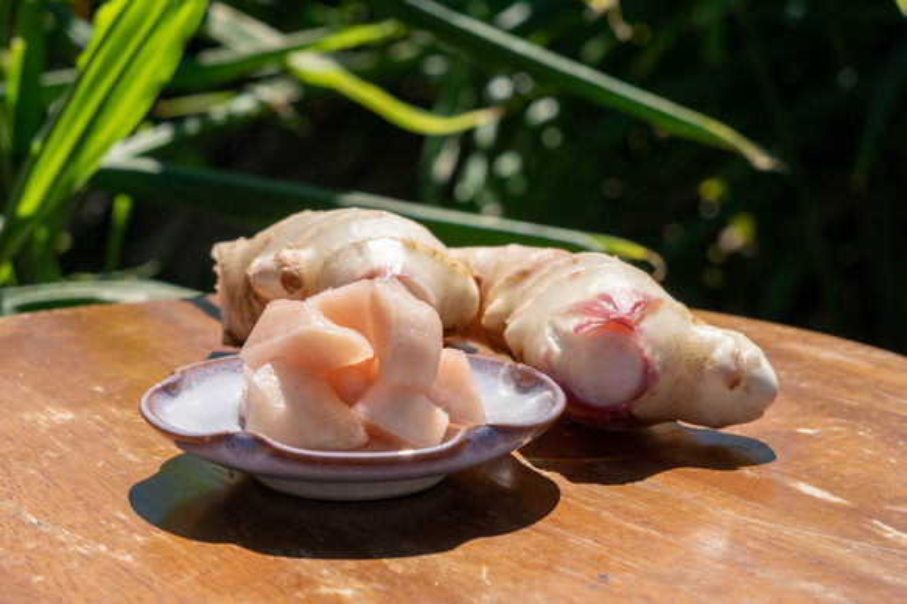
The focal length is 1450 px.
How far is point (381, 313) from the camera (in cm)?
29.5
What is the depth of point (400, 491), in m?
0.29
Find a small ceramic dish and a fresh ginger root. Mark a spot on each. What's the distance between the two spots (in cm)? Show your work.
Small ceramic dish: at (360, 470), depth ≈ 27.6 cm
Fresh ginger root: at (520, 312), depth ≈ 35.0 cm
Offset in the image plane ≈ 4.5 cm
Depth offset = 35.0 − 27.6 = 7.4 cm
Distance = √(offset in the image plane² + depth offset²) = √(4.5² + 7.4²) = 8.7 cm
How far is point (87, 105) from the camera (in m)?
0.47
